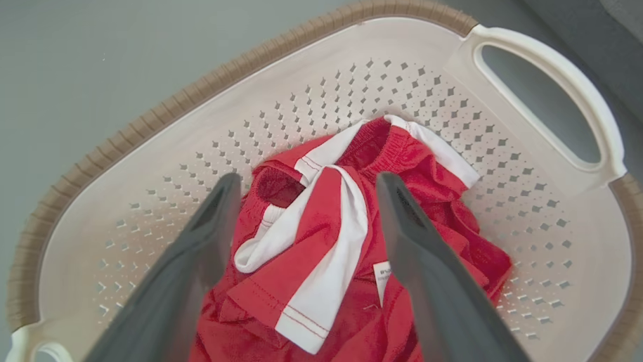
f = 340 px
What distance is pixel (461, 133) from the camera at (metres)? Approx. 0.269 m.
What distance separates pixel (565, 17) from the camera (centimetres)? Approx. 31.4 cm.
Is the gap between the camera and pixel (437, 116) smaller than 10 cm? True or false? False.
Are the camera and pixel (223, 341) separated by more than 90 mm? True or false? True.
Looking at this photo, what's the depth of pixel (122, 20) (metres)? Approx. 0.354 m.
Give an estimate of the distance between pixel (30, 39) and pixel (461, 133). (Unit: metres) Approx. 0.445 m.
